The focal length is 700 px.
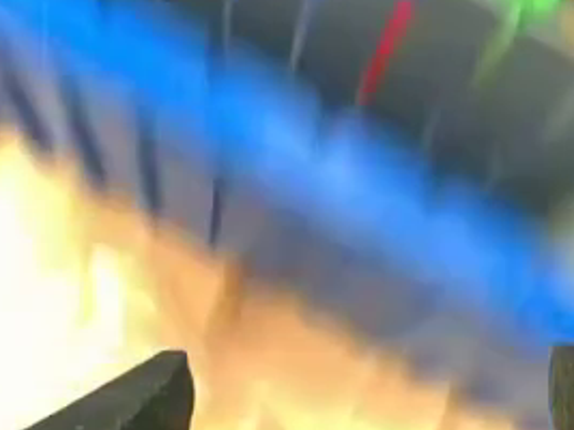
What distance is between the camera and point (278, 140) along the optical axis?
16.8cm

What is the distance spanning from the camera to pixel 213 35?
0.979 ft

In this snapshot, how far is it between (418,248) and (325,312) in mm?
187

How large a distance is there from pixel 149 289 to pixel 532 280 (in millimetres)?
224

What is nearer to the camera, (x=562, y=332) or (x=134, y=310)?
(x=562, y=332)

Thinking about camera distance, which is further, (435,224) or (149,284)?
(149,284)

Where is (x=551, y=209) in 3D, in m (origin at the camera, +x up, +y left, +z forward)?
(0.002, -0.106, 0.276)

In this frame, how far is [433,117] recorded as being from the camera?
26.6cm

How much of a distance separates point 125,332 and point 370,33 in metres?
0.190

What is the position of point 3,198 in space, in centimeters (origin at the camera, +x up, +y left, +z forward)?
(0.8, 14.2, 35.5)

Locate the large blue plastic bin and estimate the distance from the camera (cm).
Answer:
[267,123], 16.8 cm

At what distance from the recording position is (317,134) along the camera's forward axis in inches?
6.65

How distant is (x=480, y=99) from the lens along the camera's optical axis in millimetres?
245

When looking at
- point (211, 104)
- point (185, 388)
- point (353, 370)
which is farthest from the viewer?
point (353, 370)

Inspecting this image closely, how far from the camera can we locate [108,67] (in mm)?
169

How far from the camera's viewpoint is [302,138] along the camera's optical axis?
0.168m

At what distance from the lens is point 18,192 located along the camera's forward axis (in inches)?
14.04
